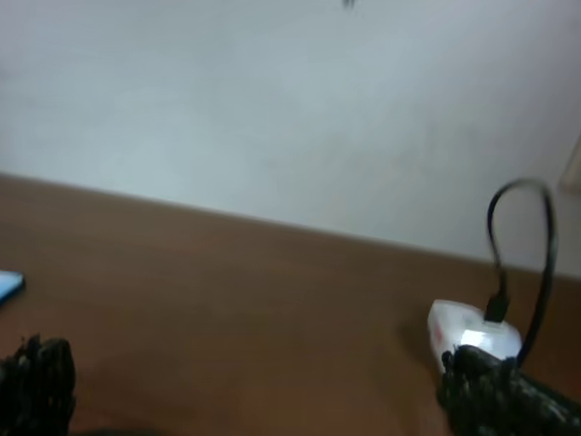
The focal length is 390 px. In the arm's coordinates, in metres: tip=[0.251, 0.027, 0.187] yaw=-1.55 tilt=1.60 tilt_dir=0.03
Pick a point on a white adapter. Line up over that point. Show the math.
White adapter: at (458, 326)
Where the gripper would land: below the picture
Gap right in the picture: about 0.189 m
Gap up in the picture: about 0.215 m
Picture right, in the arm's axes = (cos(yaw), sin(yaw)) = (cos(-1.55), sin(-1.55)) = (0.021, -1.000)
Picture up, in the arm's axes = (-sin(yaw), cos(yaw)) = (1.000, 0.021)
Move = gap right * picture right + gap up * picture up = 0.189 * (0.021, -1.000) + 0.215 * (1.000, 0.021) = (0.219, -0.184) m
Goal = tip + move = (0.251, 0.027) + (0.219, -0.184) = (0.470, -0.157) m
Distance to move = sqrt(0.219^2 + (-0.184)^2) = 0.286 m
Lined up to begin with (within 0.02 m)? 0.286 >= 0.02, so no
